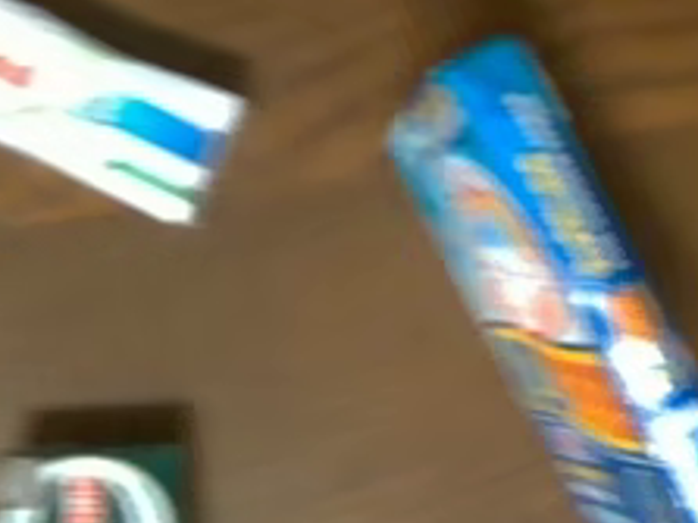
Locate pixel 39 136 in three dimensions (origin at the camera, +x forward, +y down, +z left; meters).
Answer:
(0.364, -0.045, 0.110)

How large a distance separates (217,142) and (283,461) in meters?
0.123

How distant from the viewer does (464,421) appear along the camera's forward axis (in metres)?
0.394

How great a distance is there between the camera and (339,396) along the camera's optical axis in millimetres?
392

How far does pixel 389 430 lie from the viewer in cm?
39.2

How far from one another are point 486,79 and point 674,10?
0.153 m

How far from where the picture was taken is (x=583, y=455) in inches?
14.27

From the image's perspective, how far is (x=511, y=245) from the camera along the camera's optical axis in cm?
32.3

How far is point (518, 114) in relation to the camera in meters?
0.298

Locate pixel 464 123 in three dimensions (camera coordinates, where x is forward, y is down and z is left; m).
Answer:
(0.308, -0.042, -0.036)

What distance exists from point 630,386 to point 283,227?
0.511 feet

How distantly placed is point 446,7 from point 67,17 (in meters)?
0.150

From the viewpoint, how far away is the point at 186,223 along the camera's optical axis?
394mm

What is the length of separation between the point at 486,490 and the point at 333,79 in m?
0.170

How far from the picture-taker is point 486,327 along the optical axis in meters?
0.396

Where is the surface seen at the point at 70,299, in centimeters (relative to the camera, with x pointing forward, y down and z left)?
(39.0, 1.4, 10.5)

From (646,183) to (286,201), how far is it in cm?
14.4

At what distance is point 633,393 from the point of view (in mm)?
294
